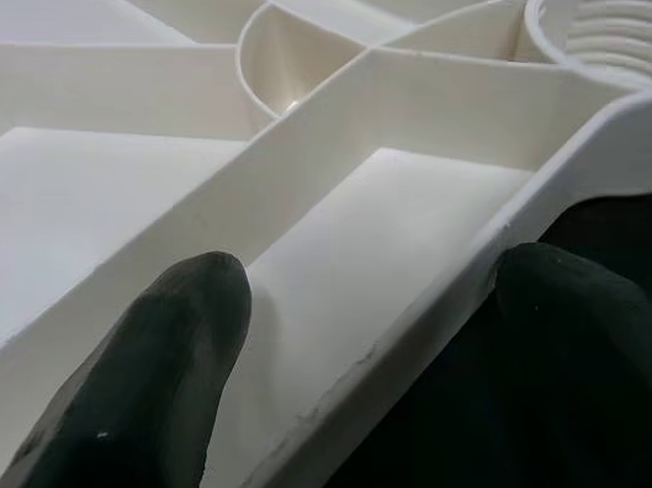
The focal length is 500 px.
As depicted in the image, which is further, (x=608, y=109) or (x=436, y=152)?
(x=436, y=152)

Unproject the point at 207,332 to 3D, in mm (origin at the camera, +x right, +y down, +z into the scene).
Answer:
(-17, 13, 74)

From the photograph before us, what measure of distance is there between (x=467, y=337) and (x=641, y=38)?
3.95 inches

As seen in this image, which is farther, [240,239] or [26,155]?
[26,155]

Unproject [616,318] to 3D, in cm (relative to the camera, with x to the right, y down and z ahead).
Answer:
(4.0, 1.0, 6.7)

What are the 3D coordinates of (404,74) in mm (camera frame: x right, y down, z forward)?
(21, -45, 131)

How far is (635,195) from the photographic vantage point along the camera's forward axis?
12.0 cm

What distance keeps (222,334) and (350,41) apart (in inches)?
3.87

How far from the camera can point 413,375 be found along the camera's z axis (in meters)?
0.098

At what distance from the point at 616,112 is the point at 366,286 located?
6.5 cm

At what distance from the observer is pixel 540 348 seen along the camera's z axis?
0.249 feet

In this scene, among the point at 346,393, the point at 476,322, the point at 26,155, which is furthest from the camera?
the point at 26,155

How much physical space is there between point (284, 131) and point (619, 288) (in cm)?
8.3

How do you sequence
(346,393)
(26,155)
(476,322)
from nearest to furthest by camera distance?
(346,393), (476,322), (26,155)

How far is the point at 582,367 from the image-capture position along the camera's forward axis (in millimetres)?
65

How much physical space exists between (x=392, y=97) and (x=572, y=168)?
55 millimetres

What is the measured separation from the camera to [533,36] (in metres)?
0.117

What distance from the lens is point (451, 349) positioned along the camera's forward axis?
0.110 metres

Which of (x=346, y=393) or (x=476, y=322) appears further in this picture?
(x=476, y=322)

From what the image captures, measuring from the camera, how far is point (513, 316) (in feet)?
0.283

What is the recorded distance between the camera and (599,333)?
64 mm

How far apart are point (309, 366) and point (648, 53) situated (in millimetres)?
127

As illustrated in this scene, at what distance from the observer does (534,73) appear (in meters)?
0.109
